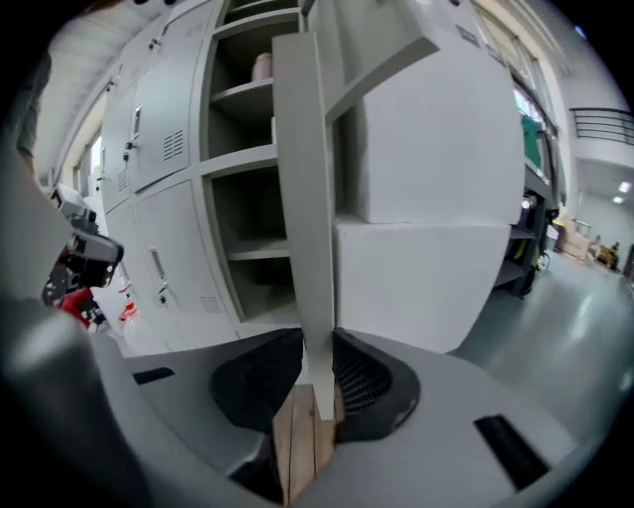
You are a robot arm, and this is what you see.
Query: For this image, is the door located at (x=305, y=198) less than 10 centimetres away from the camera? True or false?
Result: True.
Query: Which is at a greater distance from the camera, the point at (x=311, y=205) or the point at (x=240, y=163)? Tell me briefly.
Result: I think the point at (x=240, y=163).
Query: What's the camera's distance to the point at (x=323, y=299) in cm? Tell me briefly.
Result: The camera is 9.3 centimetres from the point at (x=323, y=299).
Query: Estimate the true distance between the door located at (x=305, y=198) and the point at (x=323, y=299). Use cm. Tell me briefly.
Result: 6.1 centimetres or so.
